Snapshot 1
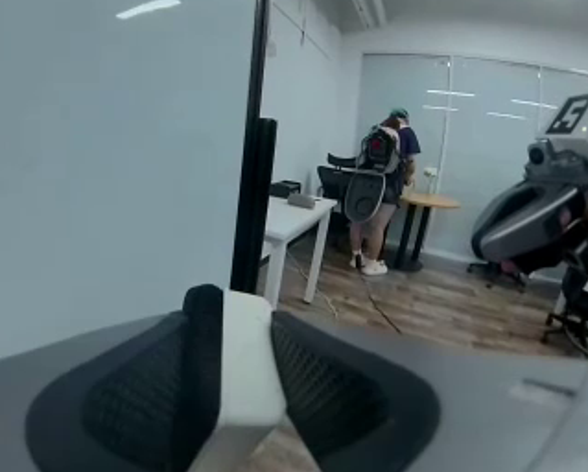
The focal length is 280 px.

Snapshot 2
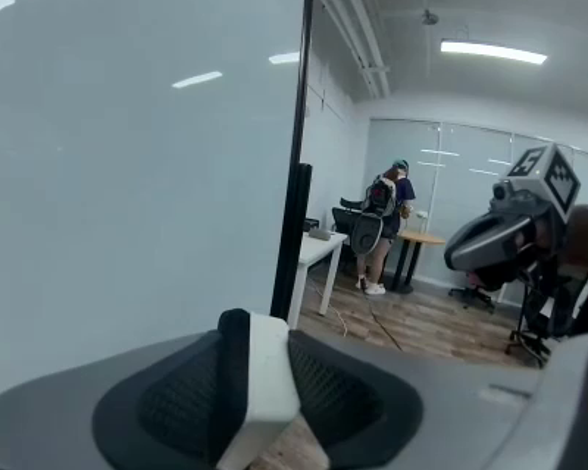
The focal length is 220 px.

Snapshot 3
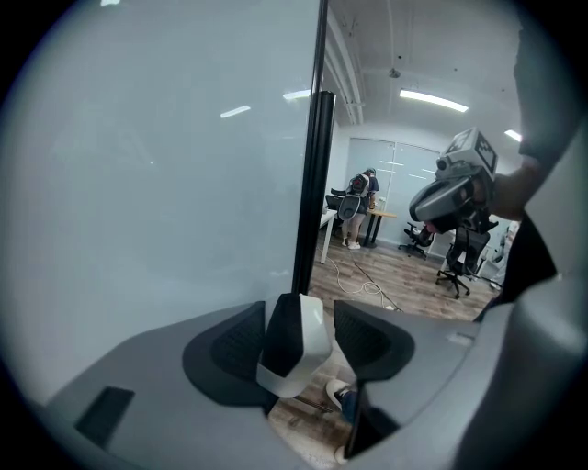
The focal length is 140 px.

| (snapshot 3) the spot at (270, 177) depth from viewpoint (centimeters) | 9 |
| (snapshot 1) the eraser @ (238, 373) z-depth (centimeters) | 11 |
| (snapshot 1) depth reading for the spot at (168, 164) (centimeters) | 16 |
